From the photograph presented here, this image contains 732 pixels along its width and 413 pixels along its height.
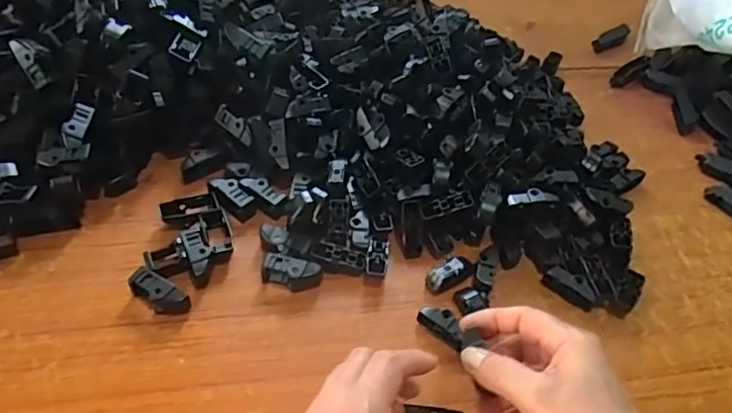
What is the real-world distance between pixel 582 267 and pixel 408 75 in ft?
0.79

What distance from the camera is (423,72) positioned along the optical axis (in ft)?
1.85

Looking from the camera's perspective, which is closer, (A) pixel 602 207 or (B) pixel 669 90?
(A) pixel 602 207

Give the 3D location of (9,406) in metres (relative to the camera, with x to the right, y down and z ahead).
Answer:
(-0.249, 0.139, 0.404)

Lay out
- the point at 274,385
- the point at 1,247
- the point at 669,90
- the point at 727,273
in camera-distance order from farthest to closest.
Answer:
the point at 669,90 → the point at 727,273 → the point at 1,247 → the point at 274,385

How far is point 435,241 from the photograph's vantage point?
0.52m

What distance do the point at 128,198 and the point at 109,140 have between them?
5.7cm

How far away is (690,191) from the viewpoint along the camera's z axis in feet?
1.99

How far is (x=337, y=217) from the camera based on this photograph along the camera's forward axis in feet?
1.72

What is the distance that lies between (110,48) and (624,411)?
20.09 inches

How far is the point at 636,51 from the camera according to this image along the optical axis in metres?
0.75

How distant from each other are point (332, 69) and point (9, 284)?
358 millimetres

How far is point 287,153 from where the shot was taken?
54.3 centimetres

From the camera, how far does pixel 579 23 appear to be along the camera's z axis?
79.7cm

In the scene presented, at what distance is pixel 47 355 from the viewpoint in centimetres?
43.4

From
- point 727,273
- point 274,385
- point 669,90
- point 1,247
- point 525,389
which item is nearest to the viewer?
point 525,389

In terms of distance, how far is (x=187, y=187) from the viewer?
560 mm

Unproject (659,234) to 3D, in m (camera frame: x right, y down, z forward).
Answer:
(0.285, 0.027, 0.563)

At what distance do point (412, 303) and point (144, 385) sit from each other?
218 millimetres

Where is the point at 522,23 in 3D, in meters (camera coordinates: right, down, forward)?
(0.215, -0.251, 0.798)

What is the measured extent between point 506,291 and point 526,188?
0.307 feet

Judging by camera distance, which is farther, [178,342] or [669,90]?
[669,90]

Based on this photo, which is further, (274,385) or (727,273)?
(727,273)
